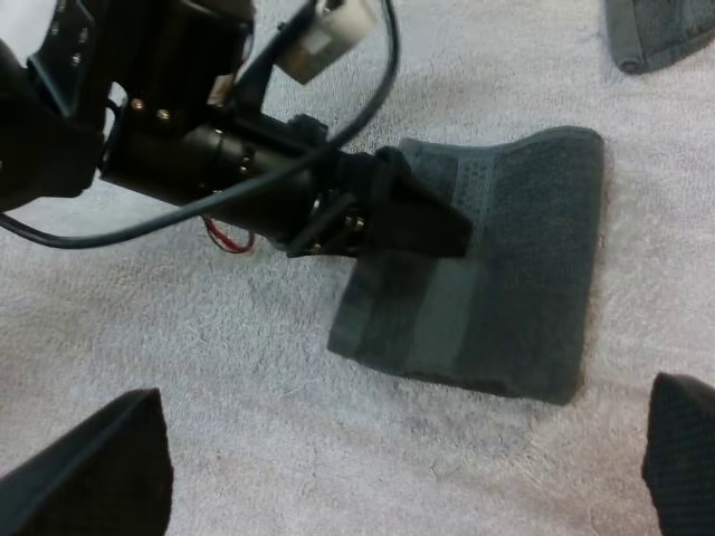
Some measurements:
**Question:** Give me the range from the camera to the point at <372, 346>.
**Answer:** 42.2 centimetres.

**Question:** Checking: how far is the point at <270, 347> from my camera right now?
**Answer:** 45.7 centimetres.

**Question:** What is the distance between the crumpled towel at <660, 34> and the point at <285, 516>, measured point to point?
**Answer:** 37.0 centimetres.

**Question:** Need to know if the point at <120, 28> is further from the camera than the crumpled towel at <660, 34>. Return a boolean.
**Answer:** False

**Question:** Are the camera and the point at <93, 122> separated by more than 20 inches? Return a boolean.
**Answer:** False

